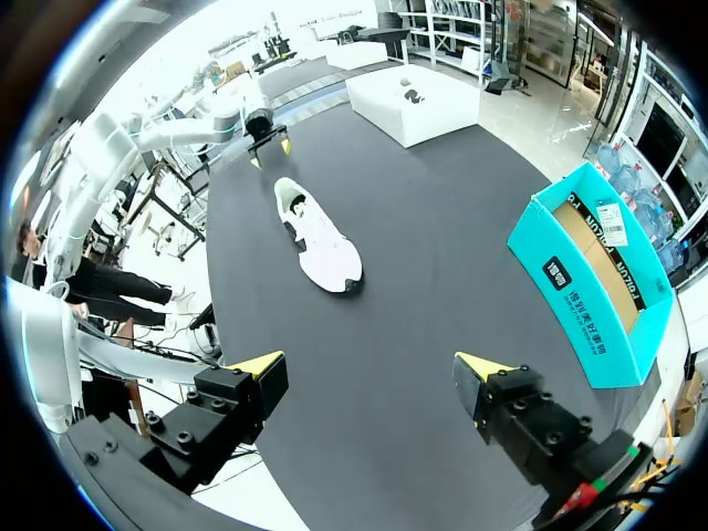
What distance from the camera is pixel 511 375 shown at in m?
0.071

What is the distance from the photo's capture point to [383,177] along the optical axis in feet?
1.867

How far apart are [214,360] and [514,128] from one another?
309.8 centimetres

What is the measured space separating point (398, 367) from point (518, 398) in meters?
0.346

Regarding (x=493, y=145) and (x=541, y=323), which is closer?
(x=541, y=323)

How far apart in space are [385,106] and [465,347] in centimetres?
64.0

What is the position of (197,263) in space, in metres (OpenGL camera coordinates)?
(-1.522, 0.072, -1.630)

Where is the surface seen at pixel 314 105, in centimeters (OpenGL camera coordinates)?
(-25.9, 77.3, -85.5)

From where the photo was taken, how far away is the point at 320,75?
109.6 centimetres

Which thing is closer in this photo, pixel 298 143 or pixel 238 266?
pixel 238 266

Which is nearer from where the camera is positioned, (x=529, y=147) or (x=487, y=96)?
(x=529, y=147)

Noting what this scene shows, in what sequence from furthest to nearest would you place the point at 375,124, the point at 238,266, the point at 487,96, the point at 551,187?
the point at 487,96 → the point at 375,124 → the point at 238,266 → the point at 551,187

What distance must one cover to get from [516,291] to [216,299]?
0.706 m

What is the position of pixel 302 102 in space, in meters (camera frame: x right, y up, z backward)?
(-0.374, 0.934, -0.989)

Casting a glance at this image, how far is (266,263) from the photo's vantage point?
0.522 m

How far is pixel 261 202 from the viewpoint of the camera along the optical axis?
61.9cm

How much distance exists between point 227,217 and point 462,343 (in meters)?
0.740

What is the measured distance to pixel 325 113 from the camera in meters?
0.793

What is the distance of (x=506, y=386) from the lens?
0.064 metres

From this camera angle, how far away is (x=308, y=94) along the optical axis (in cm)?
97.2

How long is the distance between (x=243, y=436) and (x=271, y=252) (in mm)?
523

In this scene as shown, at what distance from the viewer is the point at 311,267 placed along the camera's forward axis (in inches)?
17.78

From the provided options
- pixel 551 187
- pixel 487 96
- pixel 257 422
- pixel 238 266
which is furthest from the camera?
pixel 487 96
